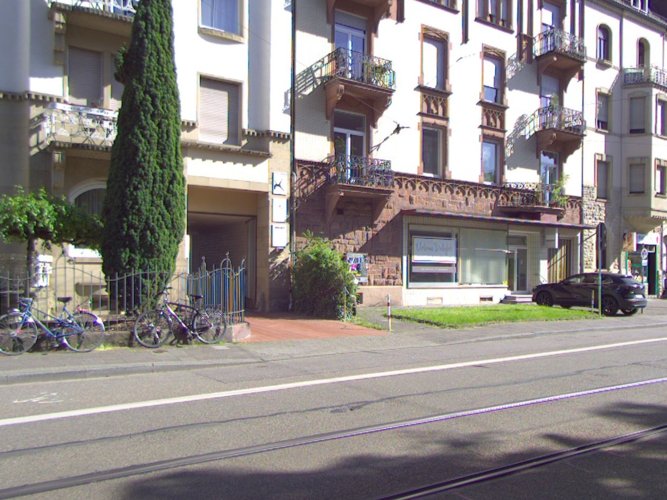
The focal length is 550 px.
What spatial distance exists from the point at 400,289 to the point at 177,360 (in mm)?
13506

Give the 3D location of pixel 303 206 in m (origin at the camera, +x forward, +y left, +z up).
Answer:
(19.25, 1.04, 1.44)

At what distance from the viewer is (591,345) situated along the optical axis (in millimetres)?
11324

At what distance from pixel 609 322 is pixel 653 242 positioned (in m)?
17.4

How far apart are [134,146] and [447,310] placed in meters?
10.0

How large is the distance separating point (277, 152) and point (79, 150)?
619 cm

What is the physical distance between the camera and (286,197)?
1889 centimetres

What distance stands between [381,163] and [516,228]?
29.1 ft

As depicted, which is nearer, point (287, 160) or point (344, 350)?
point (344, 350)

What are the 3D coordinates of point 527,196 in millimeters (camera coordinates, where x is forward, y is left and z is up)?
(25415, -9078, 2397)

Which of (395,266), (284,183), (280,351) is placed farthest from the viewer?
(395,266)

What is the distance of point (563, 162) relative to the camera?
26.9 m

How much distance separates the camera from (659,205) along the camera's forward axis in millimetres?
29575

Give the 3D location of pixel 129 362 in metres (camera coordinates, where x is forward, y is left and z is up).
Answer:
(8.61, 3.22, -1.70)

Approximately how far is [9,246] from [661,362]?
15.3 metres

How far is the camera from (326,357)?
9560 millimetres

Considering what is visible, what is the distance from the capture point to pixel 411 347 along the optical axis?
432 inches

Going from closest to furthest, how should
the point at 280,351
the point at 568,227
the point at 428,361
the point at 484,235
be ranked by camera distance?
1. the point at 428,361
2. the point at 280,351
3. the point at 484,235
4. the point at 568,227

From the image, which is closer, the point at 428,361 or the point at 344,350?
the point at 428,361

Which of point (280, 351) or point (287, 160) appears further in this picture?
point (287, 160)

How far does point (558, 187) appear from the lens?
2626 centimetres

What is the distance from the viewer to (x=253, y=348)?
10565 mm

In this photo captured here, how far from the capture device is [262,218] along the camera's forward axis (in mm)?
18400
